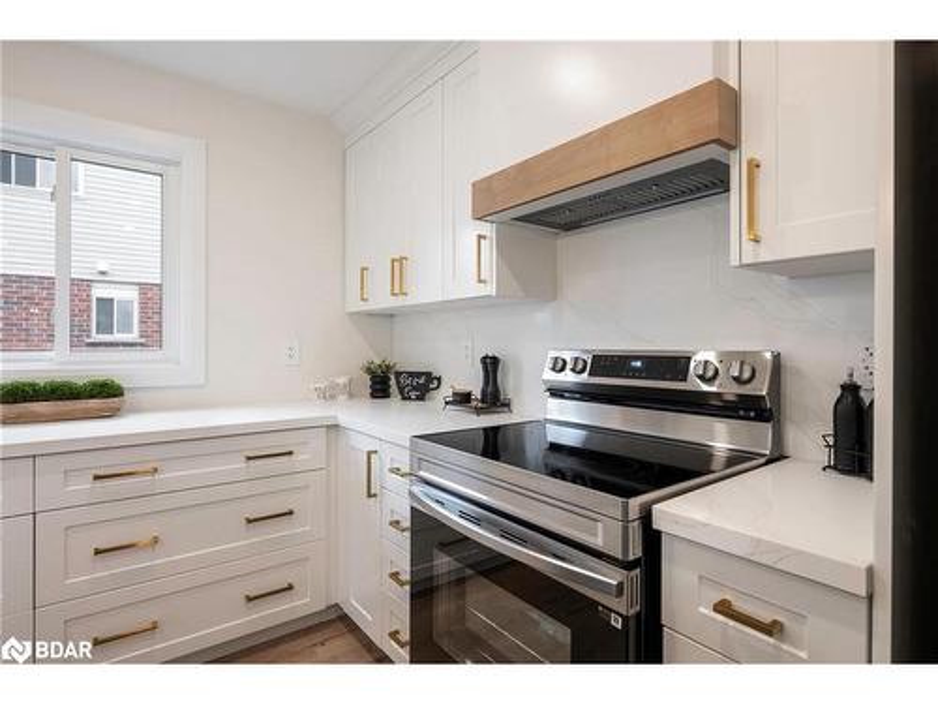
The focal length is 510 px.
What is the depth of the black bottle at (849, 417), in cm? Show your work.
Edge pixels: (849, 373), (849, 474)
Physical size ≈ 22.3 cm
Size in the image = 474 − 373 = 101 px
Distance from the camera = focal length × physical size / size in the image = 510 × 22.3 / 101 = 112.6 cm
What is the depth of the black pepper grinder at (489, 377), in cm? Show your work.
Edge pixels: (489, 353), (489, 407)
Physical size ≈ 22.3 cm
Size in the image = 407 − 353 = 54 px
Distance from the camera = focal length × physical size / size in the image = 510 × 22.3 / 54 = 210.6 cm
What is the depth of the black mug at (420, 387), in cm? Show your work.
Edge pixels: (394, 382), (441, 383)
Physical size ≈ 23.6 cm
Size in the image = √((441 − 394)² + (383 − 382)²) = 47 px
Distance from the camera = focal length × physical size / size in the image = 510 × 23.6 / 47 = 256.1 cm
